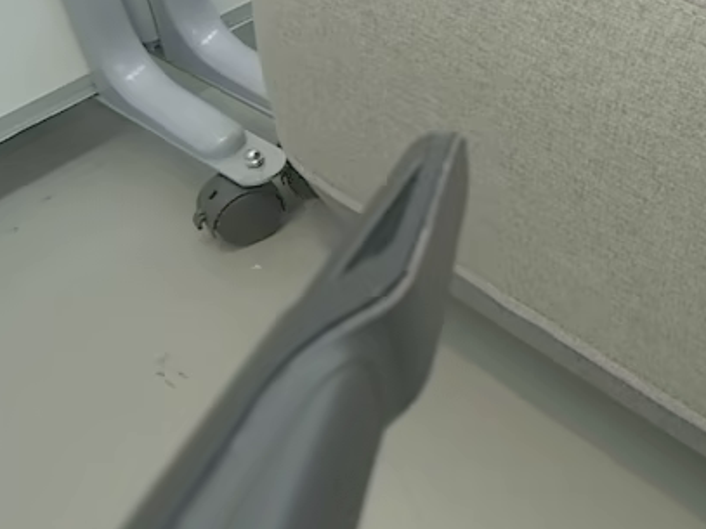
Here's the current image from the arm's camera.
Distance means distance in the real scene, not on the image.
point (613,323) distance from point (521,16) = 16.3cm.
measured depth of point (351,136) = 51.3cm.
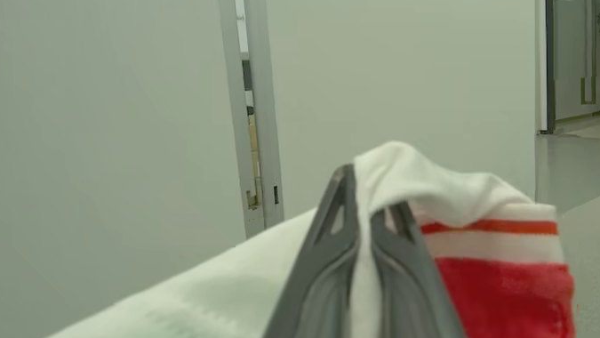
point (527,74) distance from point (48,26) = 123.4cm.
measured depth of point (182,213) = 75.9cm.
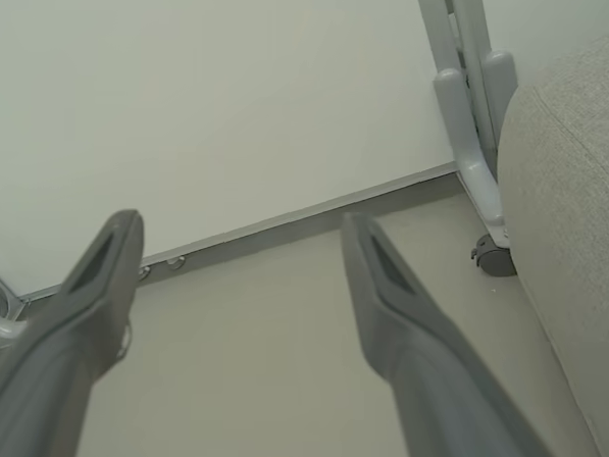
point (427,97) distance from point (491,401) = 75.1cm.
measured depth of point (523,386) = 61.3cm.
